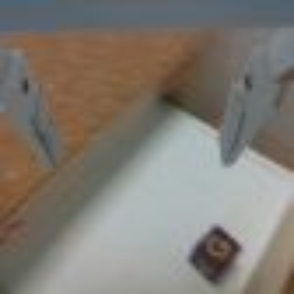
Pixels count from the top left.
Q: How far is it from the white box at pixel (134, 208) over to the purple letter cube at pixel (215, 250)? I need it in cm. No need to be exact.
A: 10 centimeters
